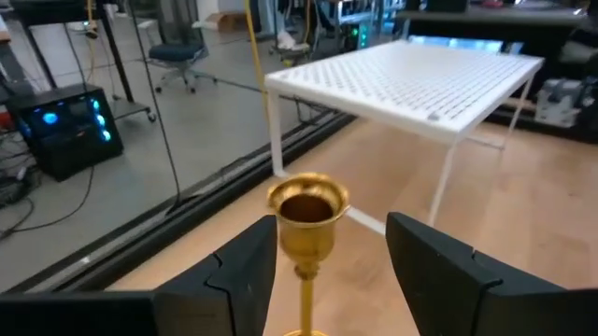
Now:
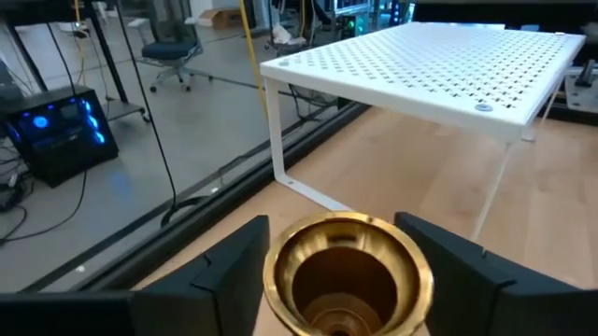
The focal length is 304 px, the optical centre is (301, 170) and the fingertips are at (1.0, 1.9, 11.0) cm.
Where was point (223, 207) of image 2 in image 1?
[222, 199]
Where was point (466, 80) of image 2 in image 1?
[430, 95]
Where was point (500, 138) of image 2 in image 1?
[442, 143]
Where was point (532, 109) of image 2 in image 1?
[470, 120]
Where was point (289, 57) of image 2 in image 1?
[289, 71]
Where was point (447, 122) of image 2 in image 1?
[408, 130]
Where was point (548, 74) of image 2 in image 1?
[496, 91]
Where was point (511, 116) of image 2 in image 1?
[452, 125]
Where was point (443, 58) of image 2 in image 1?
[418, 75]
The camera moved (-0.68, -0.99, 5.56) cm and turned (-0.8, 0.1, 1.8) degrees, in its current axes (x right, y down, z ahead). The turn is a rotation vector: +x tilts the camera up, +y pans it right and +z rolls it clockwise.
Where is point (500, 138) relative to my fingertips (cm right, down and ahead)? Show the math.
Same point in image 1: (442, 143)
Lens distortion: small
Corrected for the turn = (442, 143) rotated by (0.8, -0.1, -1.8) degrees = (441, 134)
Disparity in x = 441 − 500 = -59 px
Pixels from centre = 441 − 301 = 140 px
Depth = (focal length × move right − pixels from centre × move ahead) ÷ disparity = (304 × (-0.68) − 140 × 5.56) ÷ (-59) = (-206.72 − 778.4) ÷ (-59) = -985.12 ÷ (-59) = 16.7 cm
Right of the camera ≈ 11.1 cm
Down from the camera ≈ -1.8 cm
Offset = (right, down, depth) − fingertips = (11.1, -1.8, 16.7) − (1.0, 1.9, 11.0) = (10.1, -3.7, 5.7) cm
If I closed now, would that point be between the fingertips? no
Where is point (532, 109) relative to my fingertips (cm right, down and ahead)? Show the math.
Same point in image 1: (470, 120)
Lens distortion: small
Corrected for the turn = (470, 120) rotated by (0.8, -0.1, -1.8) degrees = (468, 110)
Disparity in x = 468 − 532 = -64 px
Pixels from centre = 468 − 301 = 167 px
Depth = (focal length × move right − pixels from centre × move ahead) ÷ disparity = (304 × (-0.68) − 167 × 5.56) ÷ (-64) = (-206.72 − 928.52) ÷ (-64) = -1135.24 ÷ (-64) = 17.7 cm
Right of the camera ≈ 13.6 cm
Down from the camera ≈ -3.7 cm
Offset = (right, down, depth) − fingertips = (13.6, -3.7, 17.7) − (1.0, 1.9, 11.0) = (12.6, -5.6, 6.7) cm
If I closed now, would that point be between the fingertips? no
